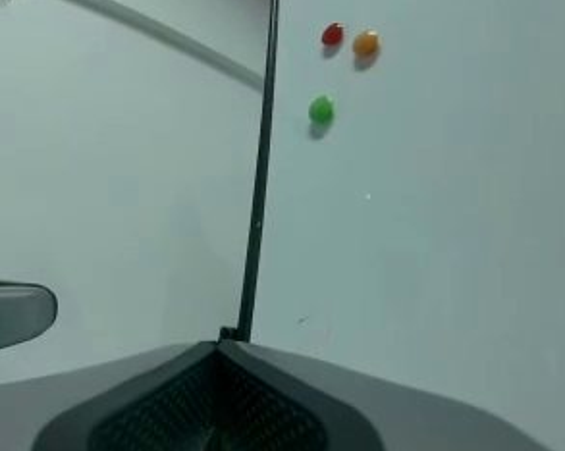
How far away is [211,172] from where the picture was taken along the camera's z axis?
39.68 inches

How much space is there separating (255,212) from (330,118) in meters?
0.129

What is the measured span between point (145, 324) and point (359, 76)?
824mm

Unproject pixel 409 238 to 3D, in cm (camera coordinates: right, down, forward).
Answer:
(8.7, 0.9, 19.7)

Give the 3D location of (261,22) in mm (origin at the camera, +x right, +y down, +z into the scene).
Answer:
(-77, -1022, 1272)

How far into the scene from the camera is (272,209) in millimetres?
306

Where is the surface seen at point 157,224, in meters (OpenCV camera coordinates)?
(-0.386, 0.001, 0.847)

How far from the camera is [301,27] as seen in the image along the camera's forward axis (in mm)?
345

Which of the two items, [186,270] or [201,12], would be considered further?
[201,12]

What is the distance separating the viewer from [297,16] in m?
0.360

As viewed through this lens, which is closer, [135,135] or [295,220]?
[295,220]

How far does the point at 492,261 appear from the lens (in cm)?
15.6

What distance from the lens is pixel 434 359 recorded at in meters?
0.166

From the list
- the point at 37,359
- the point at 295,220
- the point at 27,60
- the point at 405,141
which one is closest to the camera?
the point at 405,141

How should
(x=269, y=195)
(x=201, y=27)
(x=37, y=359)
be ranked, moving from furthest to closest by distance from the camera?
(x=201, y=27)
(x=37, y=359)
(x=269, y=195)

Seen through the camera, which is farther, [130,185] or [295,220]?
[130,185]

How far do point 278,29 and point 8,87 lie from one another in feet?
2.737

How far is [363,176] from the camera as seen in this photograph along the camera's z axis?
0.235 metres

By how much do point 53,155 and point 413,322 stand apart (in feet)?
3.003

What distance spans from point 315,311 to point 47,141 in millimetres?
869

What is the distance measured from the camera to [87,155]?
729 mm

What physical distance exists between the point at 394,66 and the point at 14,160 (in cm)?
90.5

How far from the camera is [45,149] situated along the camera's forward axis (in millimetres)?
646
